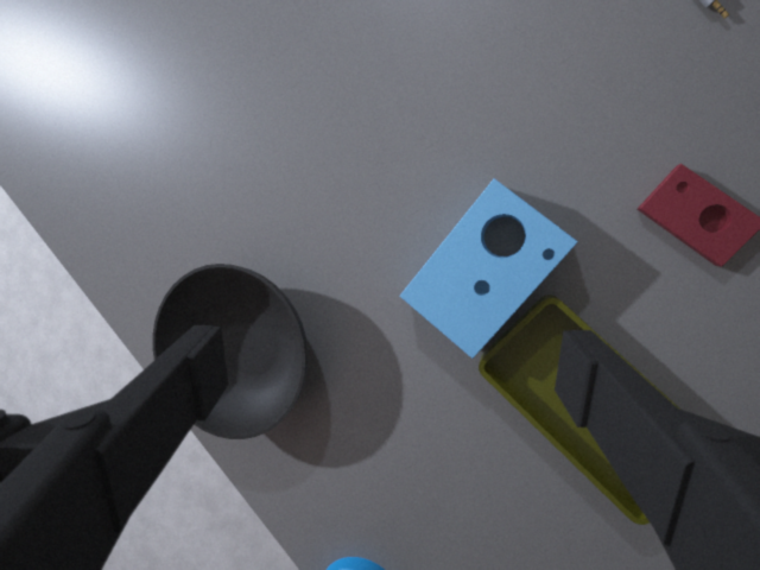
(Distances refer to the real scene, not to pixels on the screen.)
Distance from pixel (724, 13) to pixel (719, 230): 6 inches
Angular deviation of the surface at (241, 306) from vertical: 86 degrees
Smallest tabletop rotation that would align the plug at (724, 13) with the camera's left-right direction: 53 degrees
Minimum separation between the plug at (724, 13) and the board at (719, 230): 4 inches
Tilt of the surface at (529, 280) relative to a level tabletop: 0 degrees
